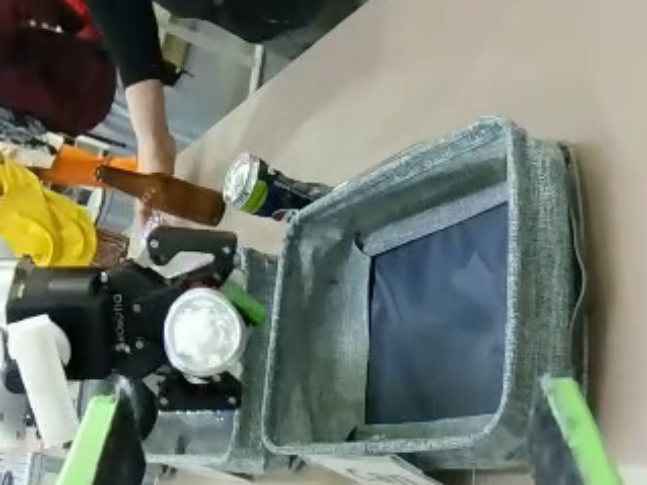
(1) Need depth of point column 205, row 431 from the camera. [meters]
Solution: approx. 0.88 meters
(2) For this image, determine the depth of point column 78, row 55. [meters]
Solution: approx. 2.26 meters
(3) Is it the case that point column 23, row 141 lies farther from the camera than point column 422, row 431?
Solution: yes
